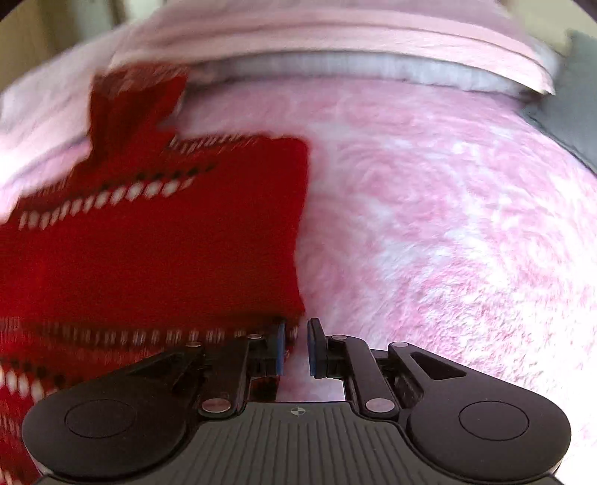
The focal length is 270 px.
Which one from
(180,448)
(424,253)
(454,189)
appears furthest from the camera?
(454,189)

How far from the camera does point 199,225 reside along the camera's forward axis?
203mm

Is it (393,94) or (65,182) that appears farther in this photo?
(393,94)

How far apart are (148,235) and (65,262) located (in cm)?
9.7

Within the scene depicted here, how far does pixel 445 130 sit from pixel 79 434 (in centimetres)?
41.2

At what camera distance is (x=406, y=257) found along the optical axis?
19.4 centimetres

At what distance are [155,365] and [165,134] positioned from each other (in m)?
0.280

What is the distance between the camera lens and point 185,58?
308 millimetres

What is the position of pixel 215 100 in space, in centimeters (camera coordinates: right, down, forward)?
(-11.8, -24.8, 35.9)

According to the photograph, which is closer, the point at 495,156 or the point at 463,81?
the point at 495,156

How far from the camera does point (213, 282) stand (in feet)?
0.583

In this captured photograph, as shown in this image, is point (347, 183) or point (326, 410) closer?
point (326, 410)

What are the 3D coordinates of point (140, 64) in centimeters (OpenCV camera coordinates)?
(-21.1, -27.8, 27.1)

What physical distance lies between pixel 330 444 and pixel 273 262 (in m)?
0.140

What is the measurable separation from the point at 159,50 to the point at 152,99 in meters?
0.110

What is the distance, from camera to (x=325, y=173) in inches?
9.75

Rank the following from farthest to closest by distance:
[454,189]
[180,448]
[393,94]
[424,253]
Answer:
[393,94], [454,189], [424,253], [180,448]

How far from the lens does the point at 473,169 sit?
253mm

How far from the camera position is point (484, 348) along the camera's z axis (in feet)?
0.493

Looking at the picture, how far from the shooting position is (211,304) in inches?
6.57

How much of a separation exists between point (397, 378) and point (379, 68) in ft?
1.558

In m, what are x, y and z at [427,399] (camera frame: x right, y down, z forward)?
(0.033, 0.033, 0.058)

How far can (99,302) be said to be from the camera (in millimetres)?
176
